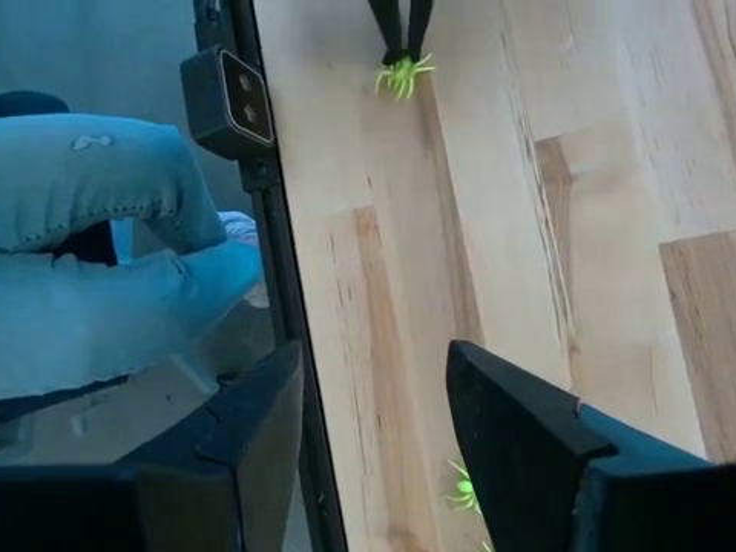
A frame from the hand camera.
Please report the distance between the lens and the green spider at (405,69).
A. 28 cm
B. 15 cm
A. 28 cm
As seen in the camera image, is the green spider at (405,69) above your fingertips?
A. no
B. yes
B. yes
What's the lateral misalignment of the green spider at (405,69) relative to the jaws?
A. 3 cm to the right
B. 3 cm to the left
A. 3 cm to the right
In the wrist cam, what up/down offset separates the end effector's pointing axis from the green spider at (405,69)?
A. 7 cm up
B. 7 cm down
A. 7 cm up
